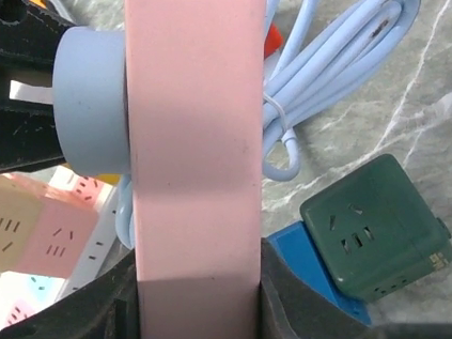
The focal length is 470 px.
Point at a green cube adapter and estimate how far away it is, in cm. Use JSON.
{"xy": [382, 237], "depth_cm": 22.6}
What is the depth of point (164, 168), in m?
0.10
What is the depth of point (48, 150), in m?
0.12
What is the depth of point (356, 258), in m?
0.23
